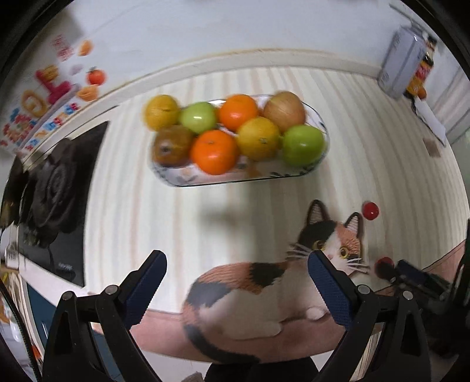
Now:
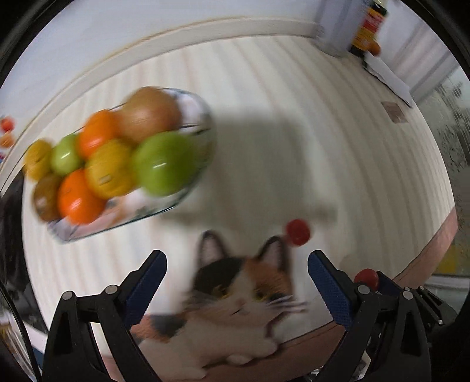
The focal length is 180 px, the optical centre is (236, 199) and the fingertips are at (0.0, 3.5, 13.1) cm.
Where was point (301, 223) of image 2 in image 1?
[373, 206]
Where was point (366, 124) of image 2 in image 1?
[411, 153]
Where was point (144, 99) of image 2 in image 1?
[290, 99]
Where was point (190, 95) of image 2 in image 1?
[309, 107]
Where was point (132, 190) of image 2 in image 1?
[270, 157]
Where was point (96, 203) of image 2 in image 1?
[232, 160]
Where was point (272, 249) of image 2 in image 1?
[354, 221]
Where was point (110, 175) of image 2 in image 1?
[267, 139]
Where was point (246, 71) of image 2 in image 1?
[336, 98]
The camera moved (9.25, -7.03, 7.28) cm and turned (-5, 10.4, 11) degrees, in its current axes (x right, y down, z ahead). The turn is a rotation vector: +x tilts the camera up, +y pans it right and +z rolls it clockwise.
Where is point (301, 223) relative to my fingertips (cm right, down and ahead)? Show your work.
In image 1: (373, 206)
Lens distortion: too large to triangulate
Depth ≈ 16.3 cm
Right of the camera ≈ 6.2 cm
Down from the camera ≈ 2.3 cm
Offset = (right, down, depth) - fingertips = (6.2, 2.3, 16.3) - (0.0, 3.5, 13.1) = (6.2, -1.2, 3.2) cm
Between the fingers? no
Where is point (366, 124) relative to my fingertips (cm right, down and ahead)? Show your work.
In image 1: (411, 153)
Lens distortion: too large to triangulate
Depth ≈ 20.9 cm
Right of the camera ≈ 20.3 cm
Down from the camera ≈ -11.8 cm
Offset = (right, down, depth) - fingertips = (20.3, -11.8, 20.9) - (0.0, 3.5, 13.1) = (20.3, -15.3, 7.8) cm
Between the fingers? no
